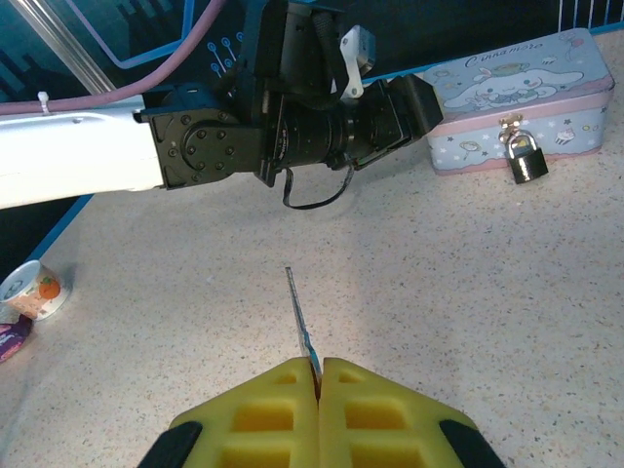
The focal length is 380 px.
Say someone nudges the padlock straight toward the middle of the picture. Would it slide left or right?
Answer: left
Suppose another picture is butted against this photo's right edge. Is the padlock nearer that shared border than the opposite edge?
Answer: yes
